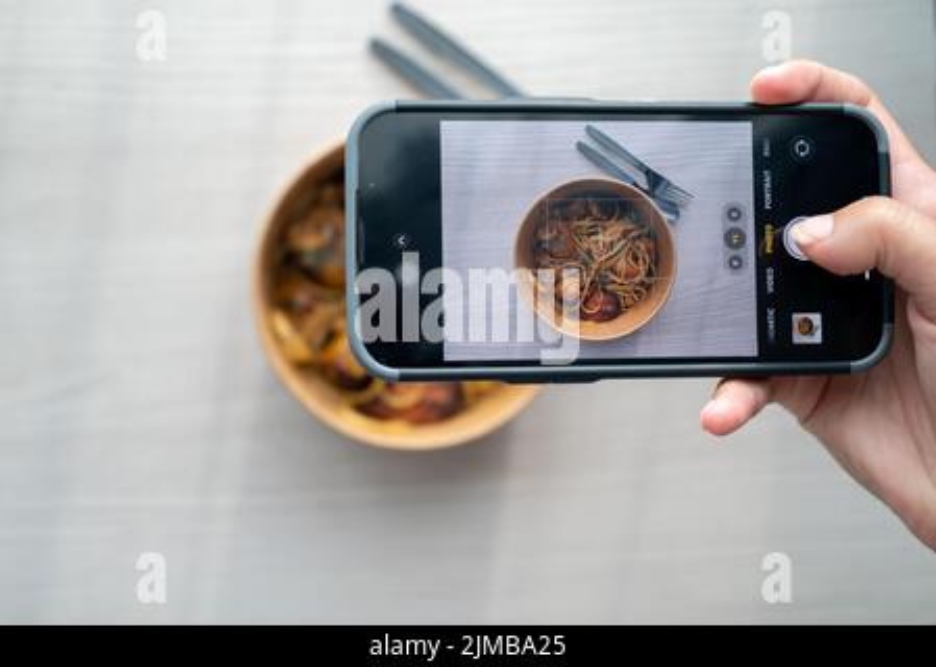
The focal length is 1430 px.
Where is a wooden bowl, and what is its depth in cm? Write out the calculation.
Pixel: (322, 388)
Edges: (263, 230), (442, 447)
Size in pixels = √((442 − 263)² + (447 − 230)²) = 281 px
True size ≈ 14.0 cm
Depth = focal length × true size / size in pixels = 1430 × 14.0 / 281 = 71.2 cm
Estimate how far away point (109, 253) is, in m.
0.749
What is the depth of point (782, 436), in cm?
76.3
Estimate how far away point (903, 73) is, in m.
0.771
